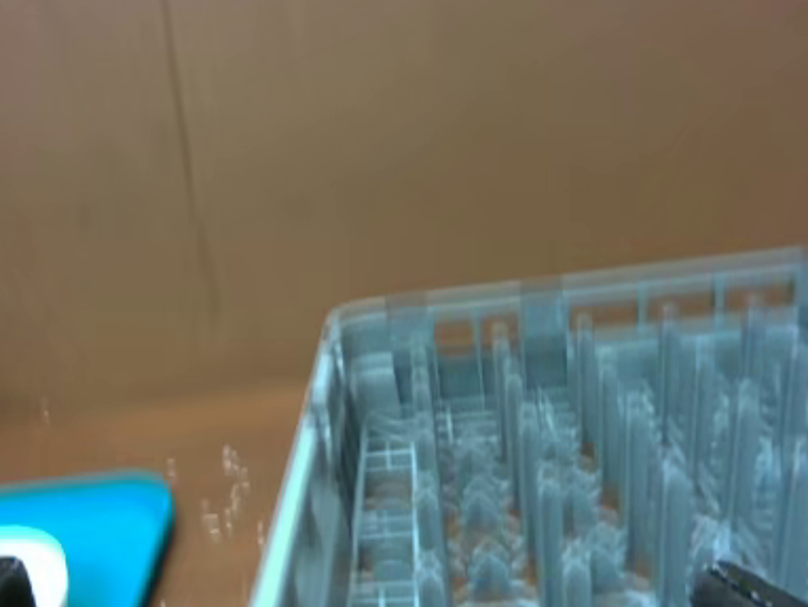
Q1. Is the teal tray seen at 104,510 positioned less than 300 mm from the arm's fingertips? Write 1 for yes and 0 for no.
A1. 0

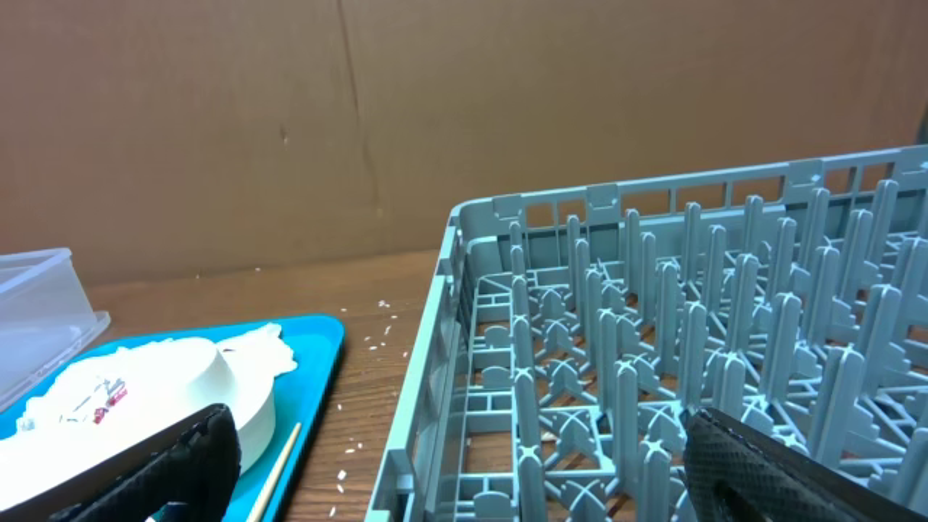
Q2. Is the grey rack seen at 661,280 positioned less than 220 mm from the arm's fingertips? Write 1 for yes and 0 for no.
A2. 0

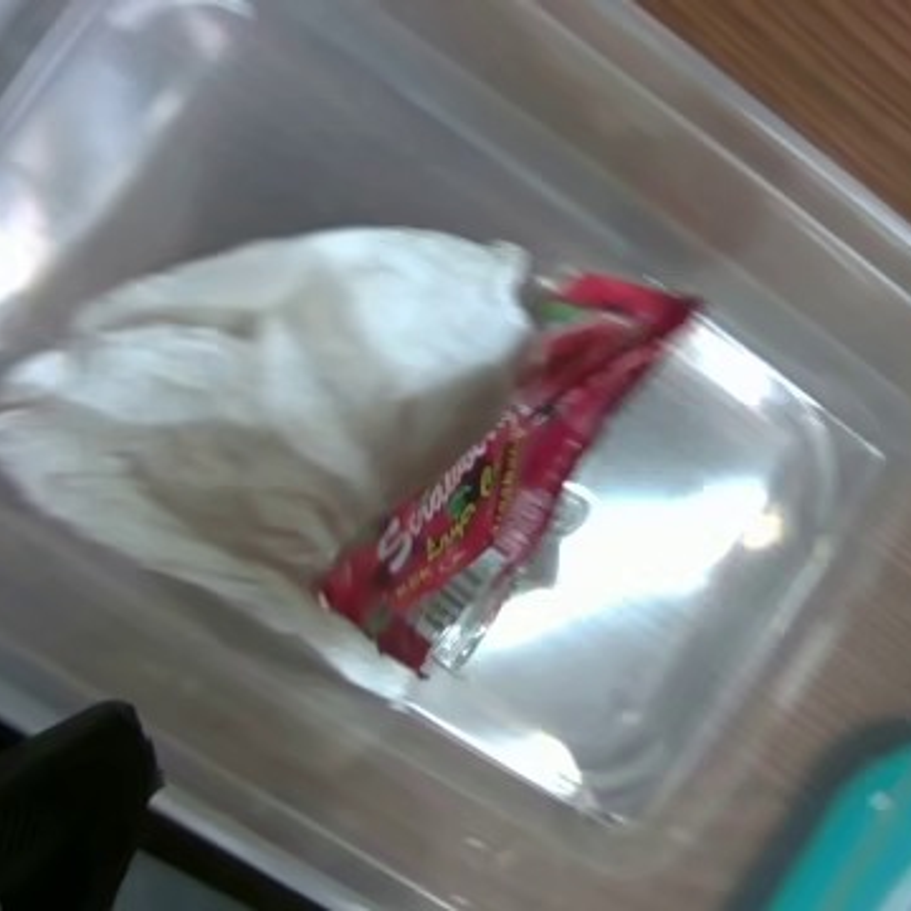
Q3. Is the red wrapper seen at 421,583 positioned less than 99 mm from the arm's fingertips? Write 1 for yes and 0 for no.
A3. 0

